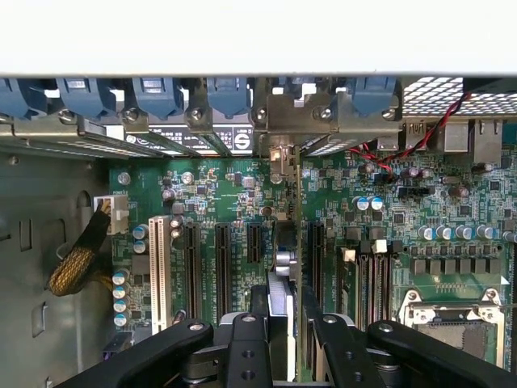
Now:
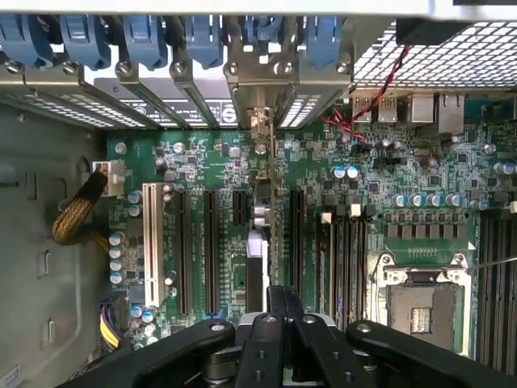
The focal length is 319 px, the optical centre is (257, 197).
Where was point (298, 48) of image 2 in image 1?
[337, 89]
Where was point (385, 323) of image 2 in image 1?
hidden
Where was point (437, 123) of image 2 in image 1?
[472, 152]
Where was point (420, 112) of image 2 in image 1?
[453, 141]
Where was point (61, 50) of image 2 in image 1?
[57, 95]
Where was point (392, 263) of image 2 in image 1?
[418, 299]
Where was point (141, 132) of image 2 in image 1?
[146, 160]
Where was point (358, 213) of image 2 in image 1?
[384, 250]
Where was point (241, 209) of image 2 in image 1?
[256, 245]
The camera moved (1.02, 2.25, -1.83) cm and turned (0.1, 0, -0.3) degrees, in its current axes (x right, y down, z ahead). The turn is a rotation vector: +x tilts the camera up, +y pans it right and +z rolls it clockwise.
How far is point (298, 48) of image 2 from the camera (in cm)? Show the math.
Match in image 1: (337, 89)
Lens distortion: small
With the camera's turn undone = (337, 89) rotated by (-0.1, 0, 0.3) degrees = (338, 90)
Disparity in y = 90 − 48 = 42 px
Pixels from centre = 90 − 197 = -107 px
Depth = (focal length × move down − pixels from centre × move ahead) / disparity = (319 × 2.25 − (-107) × (-1.83)) / 42 = (717.75 − 195.81) / 42 = 521.94 / 42 = 12.4 cm
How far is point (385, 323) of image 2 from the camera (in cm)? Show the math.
Match in image 1: hidden, so can't triangulate
Estimated depth ≈ 23.7 cm
